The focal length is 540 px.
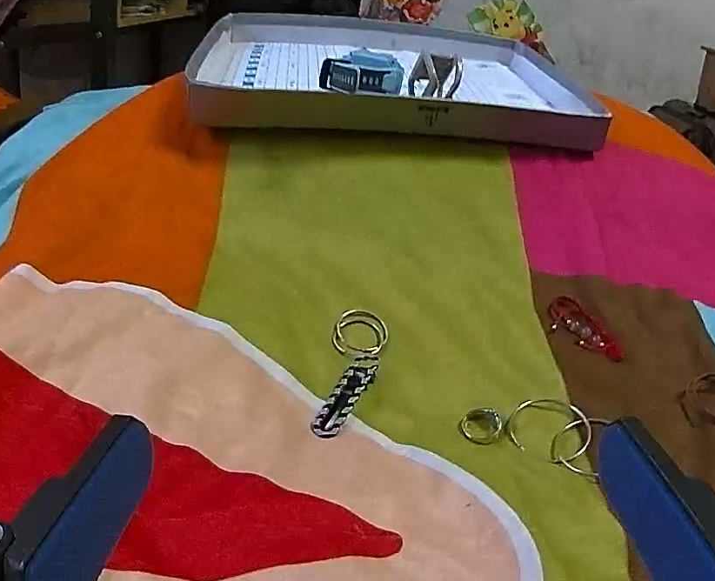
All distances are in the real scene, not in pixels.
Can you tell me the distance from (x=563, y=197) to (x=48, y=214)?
37.4 cm

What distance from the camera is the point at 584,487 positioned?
225 mm

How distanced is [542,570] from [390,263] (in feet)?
0.73

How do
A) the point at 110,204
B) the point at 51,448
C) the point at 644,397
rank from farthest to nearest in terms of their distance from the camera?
the point at 110,204 > the point at 644,397 > the point at 51,448

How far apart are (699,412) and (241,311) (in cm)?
26.7

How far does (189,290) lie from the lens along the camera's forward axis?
0.30 metres

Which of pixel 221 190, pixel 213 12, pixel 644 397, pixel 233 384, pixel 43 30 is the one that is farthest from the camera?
pixel 213 12

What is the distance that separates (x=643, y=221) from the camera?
37.9cm

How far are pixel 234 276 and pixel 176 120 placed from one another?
0.511ft

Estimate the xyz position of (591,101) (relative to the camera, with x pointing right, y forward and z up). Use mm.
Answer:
(207, 421, 167)

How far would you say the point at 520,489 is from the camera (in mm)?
227

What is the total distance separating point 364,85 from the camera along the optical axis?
37.5cm

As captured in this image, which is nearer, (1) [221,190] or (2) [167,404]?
(2) [167,404]

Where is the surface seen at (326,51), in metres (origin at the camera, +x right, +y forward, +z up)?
(-0.034, 0.523, 0.250)

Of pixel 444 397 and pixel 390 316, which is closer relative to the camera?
pixel 444 397

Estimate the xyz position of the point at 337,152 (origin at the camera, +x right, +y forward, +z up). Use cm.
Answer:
(-1.5, 37.9, 10.0)

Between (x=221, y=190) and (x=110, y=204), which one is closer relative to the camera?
(x=110, y=204)

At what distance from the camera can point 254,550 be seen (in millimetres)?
174

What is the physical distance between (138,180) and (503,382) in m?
0.27

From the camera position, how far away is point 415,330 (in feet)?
1.03

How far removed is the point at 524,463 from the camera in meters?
0.24

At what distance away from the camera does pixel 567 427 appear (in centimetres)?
25.9

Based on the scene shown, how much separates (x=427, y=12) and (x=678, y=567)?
7.396 feet
